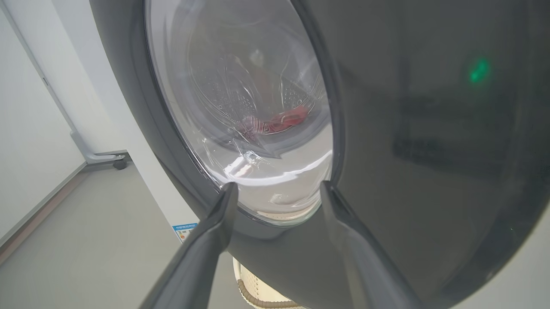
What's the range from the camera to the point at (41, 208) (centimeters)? 78.7 centimeters from the camera.
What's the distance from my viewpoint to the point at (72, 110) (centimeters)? It's 90.1 centimeters away.
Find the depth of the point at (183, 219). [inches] Looks like 19.6 inches.
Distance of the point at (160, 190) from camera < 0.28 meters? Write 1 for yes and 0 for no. 0
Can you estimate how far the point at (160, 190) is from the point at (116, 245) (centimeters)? It comes to 34.1 centimeters.
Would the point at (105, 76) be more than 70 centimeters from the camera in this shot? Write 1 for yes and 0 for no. 0
